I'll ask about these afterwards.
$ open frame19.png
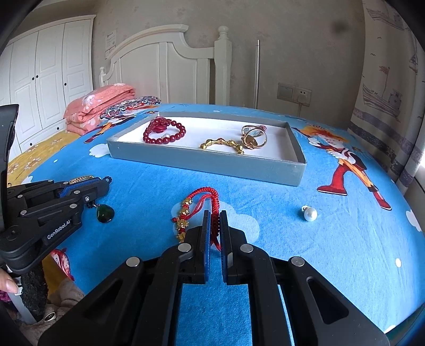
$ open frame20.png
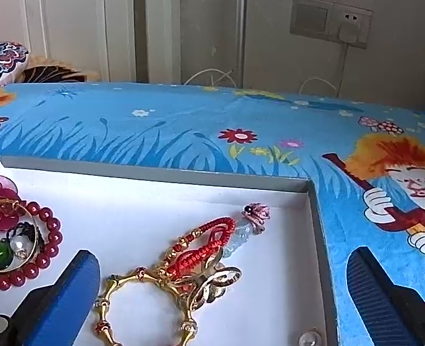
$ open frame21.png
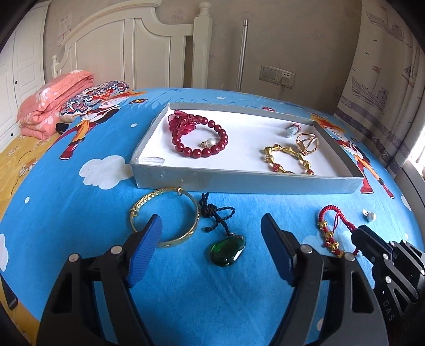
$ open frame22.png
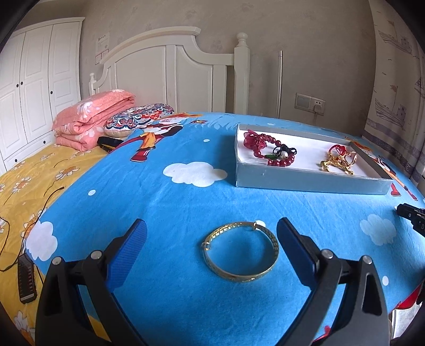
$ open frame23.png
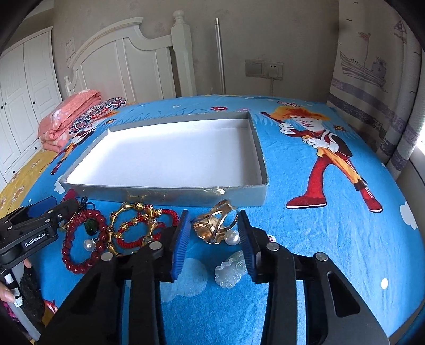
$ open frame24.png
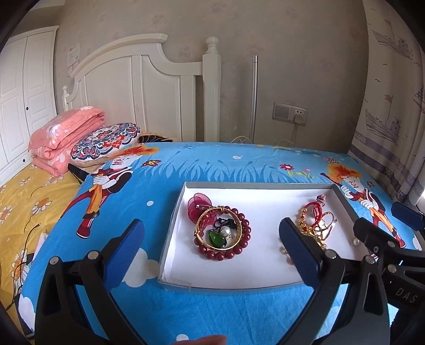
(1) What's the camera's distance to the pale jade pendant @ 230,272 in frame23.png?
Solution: 107 millimeters
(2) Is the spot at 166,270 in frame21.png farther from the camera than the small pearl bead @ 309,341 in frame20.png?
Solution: no
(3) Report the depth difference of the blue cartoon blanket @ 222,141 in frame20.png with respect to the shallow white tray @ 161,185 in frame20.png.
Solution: 90 millimeters
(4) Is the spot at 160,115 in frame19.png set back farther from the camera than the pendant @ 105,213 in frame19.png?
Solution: yes
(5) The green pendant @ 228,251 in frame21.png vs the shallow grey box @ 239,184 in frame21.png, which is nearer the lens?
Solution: the green pendant
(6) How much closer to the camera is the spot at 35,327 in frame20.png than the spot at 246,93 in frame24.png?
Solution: 653 millimeters
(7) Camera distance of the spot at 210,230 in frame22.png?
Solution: 145 millimeters
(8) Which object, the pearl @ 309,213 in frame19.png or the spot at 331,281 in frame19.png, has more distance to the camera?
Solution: the pearl @ 309,213 in frame19.png
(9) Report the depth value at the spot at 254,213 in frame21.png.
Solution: 150 millimeters
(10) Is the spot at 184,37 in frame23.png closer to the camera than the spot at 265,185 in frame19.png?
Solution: no
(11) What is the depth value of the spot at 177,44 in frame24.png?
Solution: 654 millimeters
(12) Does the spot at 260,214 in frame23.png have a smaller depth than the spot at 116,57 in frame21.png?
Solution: yes
